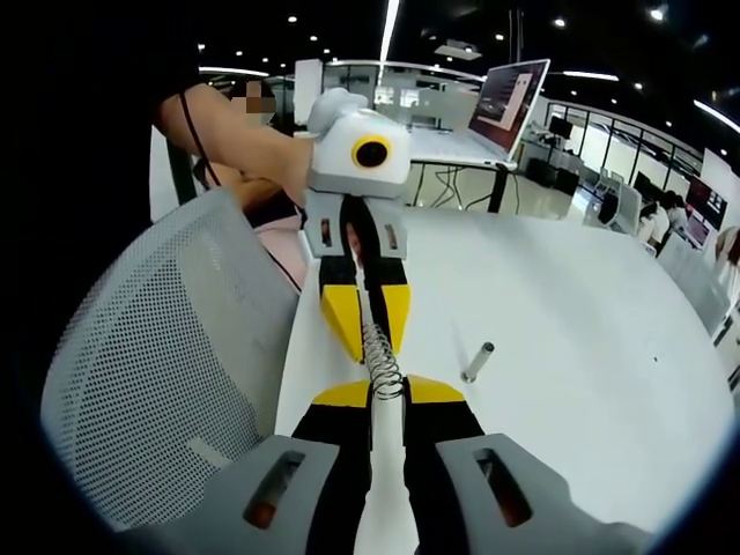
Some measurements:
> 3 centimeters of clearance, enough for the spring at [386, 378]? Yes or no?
yes
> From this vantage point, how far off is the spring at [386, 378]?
I'd estimate 4.8 inches.
